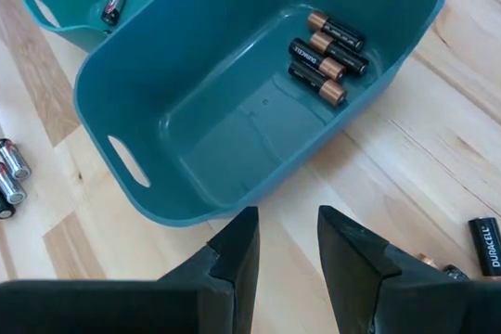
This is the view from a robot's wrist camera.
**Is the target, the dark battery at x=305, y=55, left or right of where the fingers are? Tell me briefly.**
Right, I think.

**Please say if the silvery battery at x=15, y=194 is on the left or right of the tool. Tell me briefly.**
Left, no doubt.

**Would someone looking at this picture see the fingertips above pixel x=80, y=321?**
Yes.

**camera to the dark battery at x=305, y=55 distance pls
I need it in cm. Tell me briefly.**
Maybe 23.3cm.

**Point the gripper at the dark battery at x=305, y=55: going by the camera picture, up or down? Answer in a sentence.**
The gripper should go up.

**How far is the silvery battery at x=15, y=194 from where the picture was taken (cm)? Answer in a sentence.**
I'd say 27.6cm.

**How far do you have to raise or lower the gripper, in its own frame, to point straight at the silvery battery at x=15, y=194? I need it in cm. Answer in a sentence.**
It's 6.2cm down in the gripper's frame.

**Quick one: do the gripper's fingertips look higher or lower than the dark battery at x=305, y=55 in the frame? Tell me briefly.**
In the frame, the gripper's fingertips appear lower than the dark battery at x=305, y=55.

